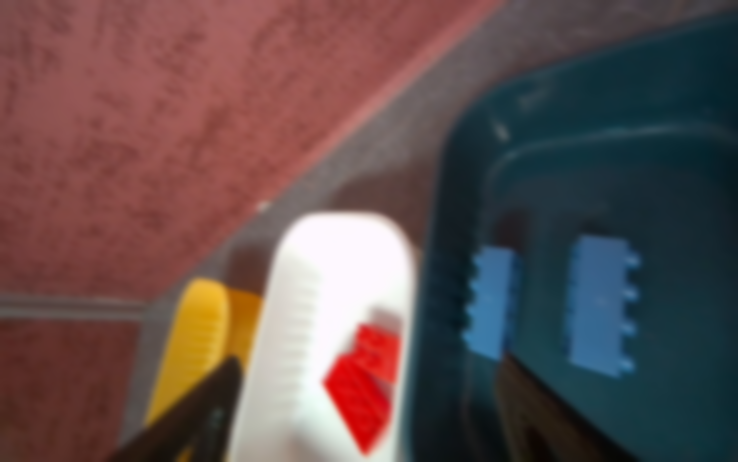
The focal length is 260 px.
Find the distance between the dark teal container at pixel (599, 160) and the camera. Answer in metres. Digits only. 0.169
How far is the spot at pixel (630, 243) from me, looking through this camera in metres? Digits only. 0.152
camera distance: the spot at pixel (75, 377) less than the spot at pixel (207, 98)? no
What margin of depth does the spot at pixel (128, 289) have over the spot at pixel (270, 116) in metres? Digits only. 0.318
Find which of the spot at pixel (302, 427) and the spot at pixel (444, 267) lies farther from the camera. spot at pixel (302, 427)
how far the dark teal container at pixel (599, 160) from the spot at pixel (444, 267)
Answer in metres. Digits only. 0.120
